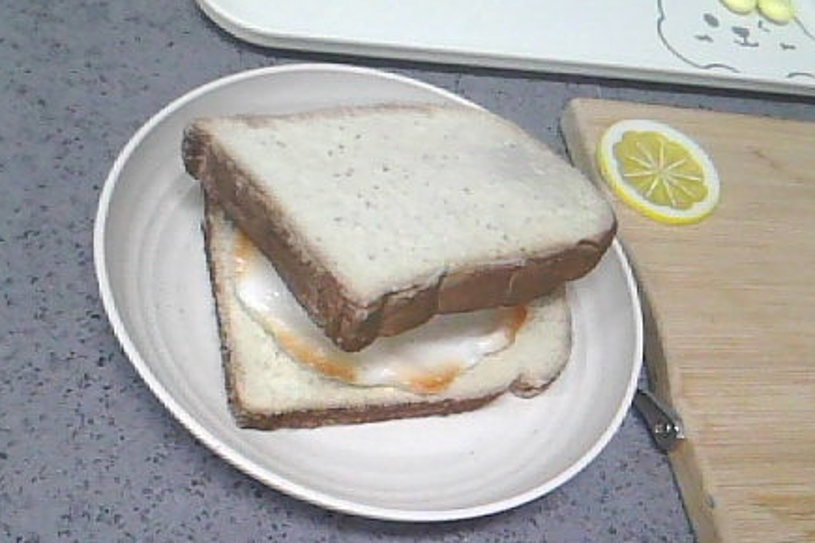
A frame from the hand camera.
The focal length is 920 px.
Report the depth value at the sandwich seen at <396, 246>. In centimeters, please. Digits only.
28.5
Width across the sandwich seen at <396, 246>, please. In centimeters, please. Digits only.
14.0
